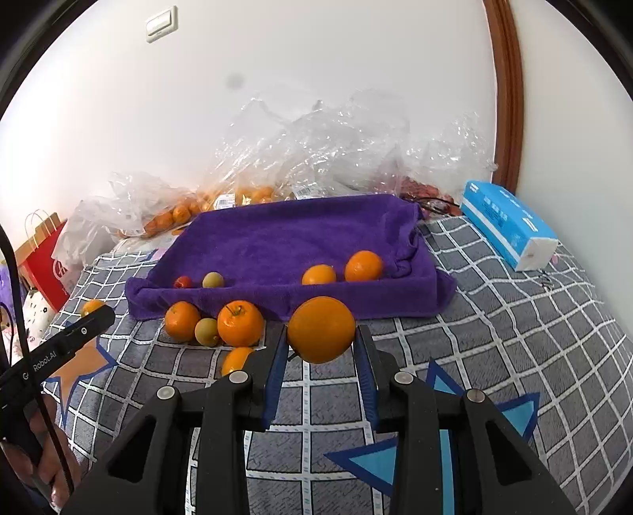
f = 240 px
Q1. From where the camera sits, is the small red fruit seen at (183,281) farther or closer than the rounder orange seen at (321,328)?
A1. farther

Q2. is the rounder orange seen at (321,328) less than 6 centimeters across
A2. yes

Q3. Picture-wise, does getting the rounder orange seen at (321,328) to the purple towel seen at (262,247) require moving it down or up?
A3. up

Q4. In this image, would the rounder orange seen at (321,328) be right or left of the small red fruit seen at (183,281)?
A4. right

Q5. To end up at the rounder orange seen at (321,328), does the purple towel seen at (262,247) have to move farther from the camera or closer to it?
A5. closer

